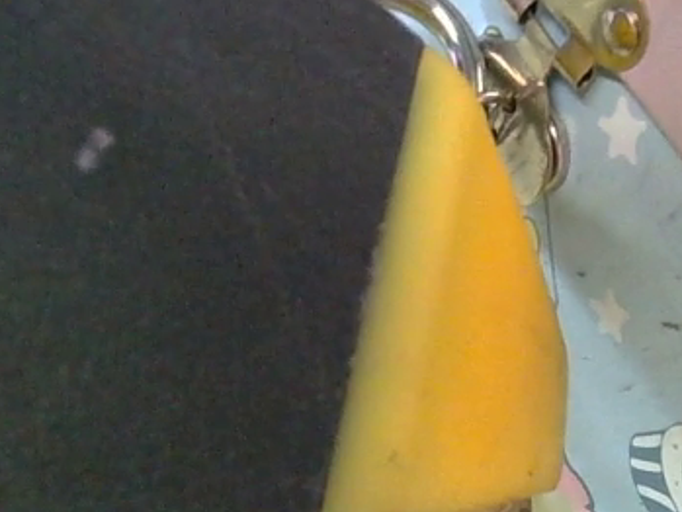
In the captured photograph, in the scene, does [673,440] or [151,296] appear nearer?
[151,296]

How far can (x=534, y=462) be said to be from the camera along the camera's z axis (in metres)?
0.06

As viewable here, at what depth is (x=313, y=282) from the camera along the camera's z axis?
4.5cm

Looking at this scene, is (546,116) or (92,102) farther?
(546,116)

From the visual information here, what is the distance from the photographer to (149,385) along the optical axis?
0.131 ft

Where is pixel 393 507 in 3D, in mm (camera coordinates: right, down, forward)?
(3, 15, 45)

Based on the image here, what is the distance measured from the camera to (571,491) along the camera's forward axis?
130 mm

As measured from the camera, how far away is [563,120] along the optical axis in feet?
0.31

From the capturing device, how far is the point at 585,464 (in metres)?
0.12

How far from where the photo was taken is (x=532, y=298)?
0.195 feet

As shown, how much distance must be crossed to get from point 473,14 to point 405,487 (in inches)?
2.97

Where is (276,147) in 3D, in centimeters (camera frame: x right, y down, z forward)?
(-0.4, -0.6, 4.6)

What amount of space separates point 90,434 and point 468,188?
0.095 ft

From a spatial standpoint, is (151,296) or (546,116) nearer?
(151,296)

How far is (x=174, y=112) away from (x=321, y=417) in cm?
1.9

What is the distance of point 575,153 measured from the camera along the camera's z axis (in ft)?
0.31

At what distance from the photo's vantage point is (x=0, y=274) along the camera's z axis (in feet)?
0.13

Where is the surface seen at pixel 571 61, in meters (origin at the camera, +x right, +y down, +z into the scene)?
(0.027, -0.022, 0.088)

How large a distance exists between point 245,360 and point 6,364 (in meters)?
0.01

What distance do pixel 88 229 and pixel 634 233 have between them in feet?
0.23
